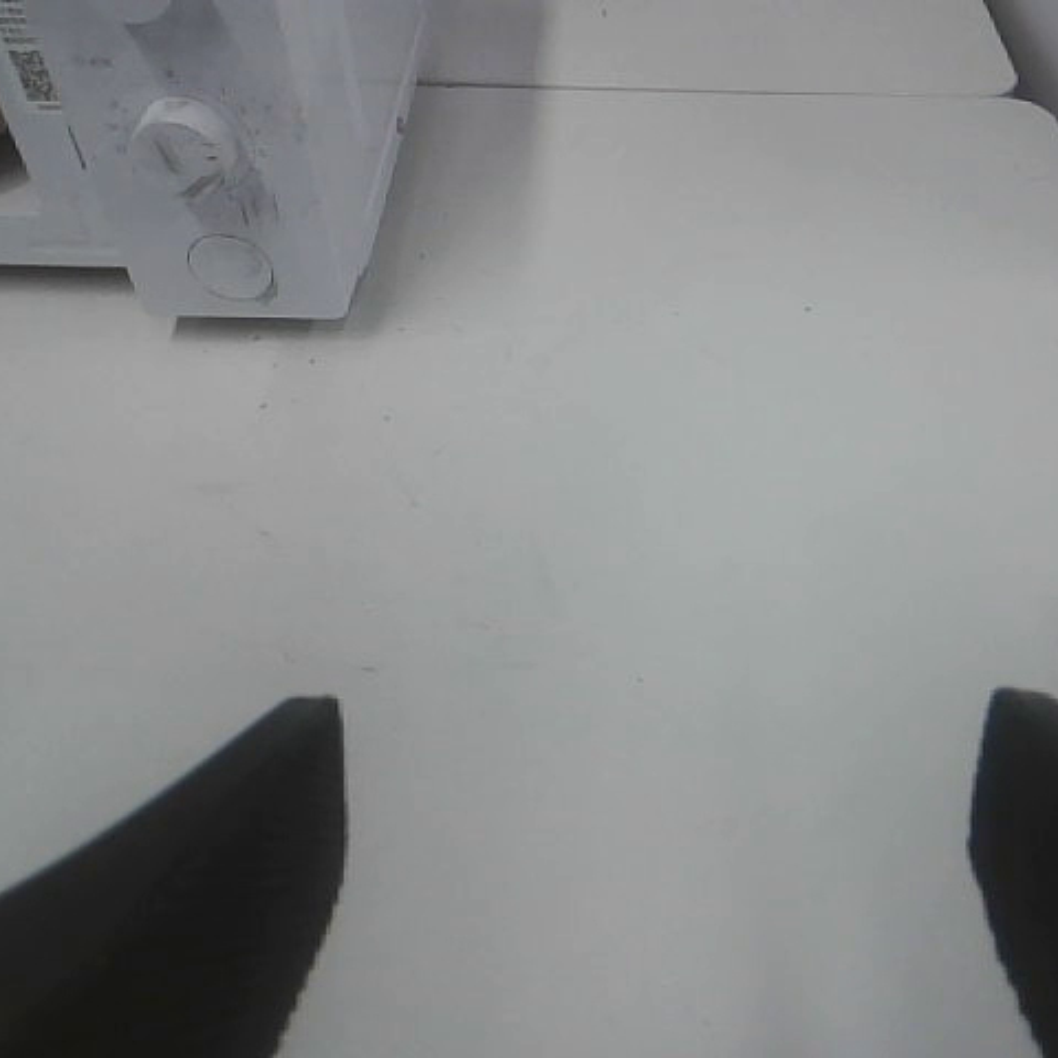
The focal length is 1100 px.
**Question:** Say the depth of the microwave.
**Answer:** around 42.8cm

**Question:** Tell me the width of the round button located at x=232, y=265 in the real world.
**Answer:** around 3.5cm

**Question:** What's the camera depth reading for the round button located at x=232, y=265?
**Answer:** around 48.9cm

